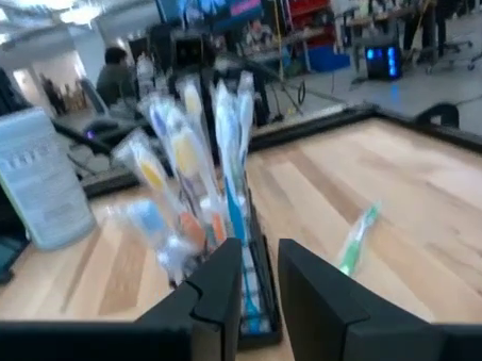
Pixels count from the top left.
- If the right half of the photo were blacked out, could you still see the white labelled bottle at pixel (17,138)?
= yes
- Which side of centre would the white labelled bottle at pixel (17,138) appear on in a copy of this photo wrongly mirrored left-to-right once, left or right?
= right
